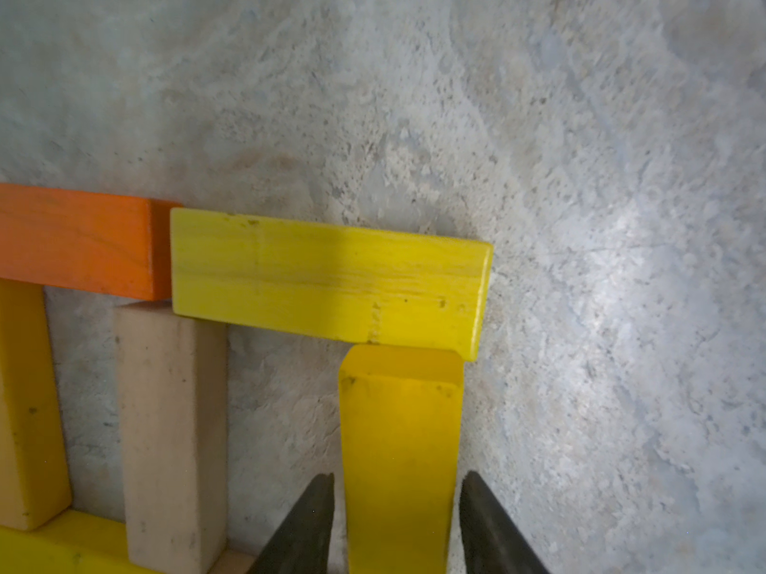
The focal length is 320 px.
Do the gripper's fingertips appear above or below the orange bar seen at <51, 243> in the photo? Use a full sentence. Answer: In the photo, the gripper's fingertips are below the orange bar seen at <51, 243>.
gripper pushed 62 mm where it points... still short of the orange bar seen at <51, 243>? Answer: No
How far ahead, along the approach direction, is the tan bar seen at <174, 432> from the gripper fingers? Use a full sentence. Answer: The approach depth from the fingertips to the tan bar seen at <174, 432> is about 0.9 cm.
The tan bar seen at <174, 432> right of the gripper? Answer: No
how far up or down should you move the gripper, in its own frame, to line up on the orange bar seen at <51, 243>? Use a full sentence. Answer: In the end effector's frame, the vertical correction needed to align with the orange bar seen at <51, 243> is 6.0 cm up.
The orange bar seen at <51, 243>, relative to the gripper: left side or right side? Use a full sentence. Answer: Measured against the claw, the orange bar seen at <51, 243> lies left.
